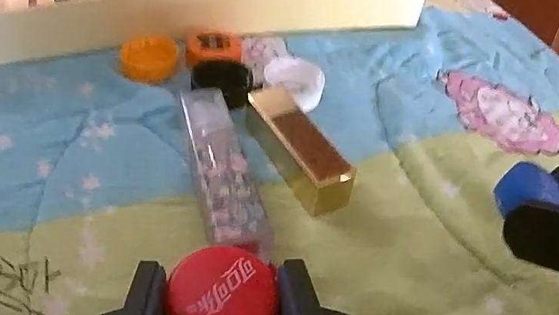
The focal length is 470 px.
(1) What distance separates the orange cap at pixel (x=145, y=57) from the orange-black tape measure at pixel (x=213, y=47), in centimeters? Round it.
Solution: Approximately 4 cm.
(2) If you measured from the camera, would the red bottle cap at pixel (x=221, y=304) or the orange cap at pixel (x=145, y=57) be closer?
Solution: The red bottle cap.
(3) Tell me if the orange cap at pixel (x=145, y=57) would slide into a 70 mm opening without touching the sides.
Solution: yes
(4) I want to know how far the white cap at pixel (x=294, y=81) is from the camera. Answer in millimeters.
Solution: It's about 229 mm away.
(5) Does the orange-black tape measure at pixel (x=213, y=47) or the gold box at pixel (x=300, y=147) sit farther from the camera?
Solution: The orange-black tape measure is further away.
